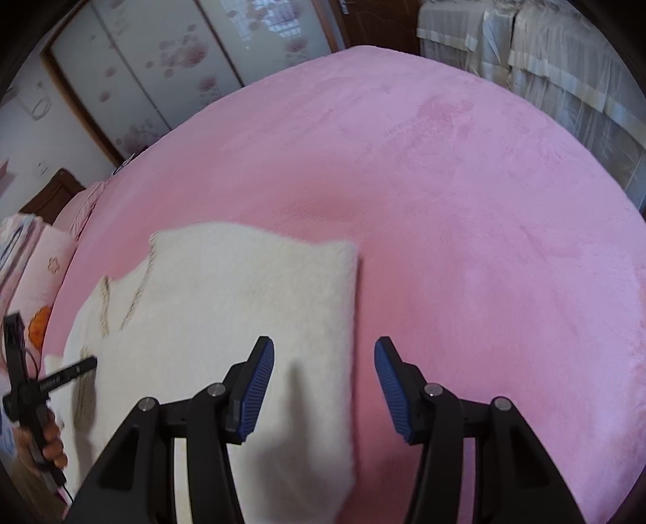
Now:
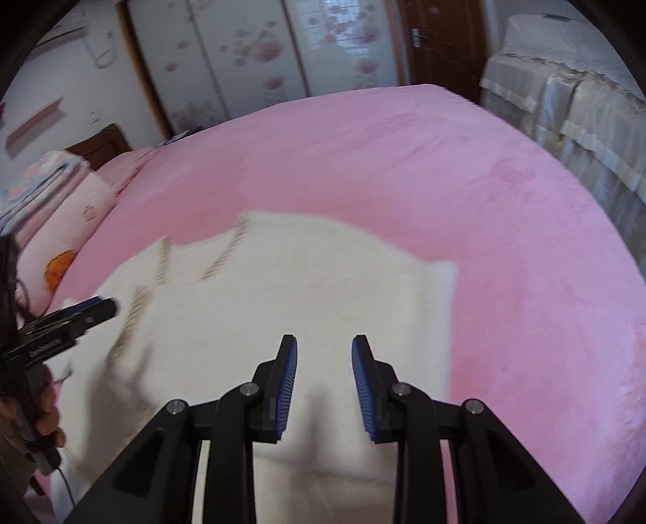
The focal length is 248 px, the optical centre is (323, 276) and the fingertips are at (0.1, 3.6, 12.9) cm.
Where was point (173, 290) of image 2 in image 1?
[112, 330]
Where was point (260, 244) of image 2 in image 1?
[165, 267]
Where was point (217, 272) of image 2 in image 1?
[136, 305]
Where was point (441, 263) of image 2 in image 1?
[332, 240]
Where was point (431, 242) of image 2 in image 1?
[327, 215]
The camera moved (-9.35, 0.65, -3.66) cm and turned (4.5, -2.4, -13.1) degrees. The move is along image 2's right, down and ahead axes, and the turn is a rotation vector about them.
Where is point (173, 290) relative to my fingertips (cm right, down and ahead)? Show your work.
Same point in image 1: (112, 330)
Lens distortion: too large to triangulate
Estimated depth ≈ 27.0 cm
Right of the camera ≈ -19.0 cm
Down from the camera ≈ 1.7 cm
Offset = (right, down, depth) - fingertips = (-19.0, 1.7, 27.0) - (0.1, 3.6, 12.9) = (-19.1, -1.9, 14.1) cm
Would closing now pinch that exact spot? no
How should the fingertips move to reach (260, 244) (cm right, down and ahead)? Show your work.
Same point in image 1: (165, 267)
Lens distortion: too large to triangulate
Estimated depth ≈ 29.8 cm
Right of the camera ≈ -7.8 cm
Down from the camera ≈ -3.9 cm
Offset = (right, down, depth) - fingertips = (-7.8, -3.9, 29.8) - (0.1, 3.6, 12.9) = (-7.9, -7.5, 16.9) cm
Would closing now pinch that exact spot? no
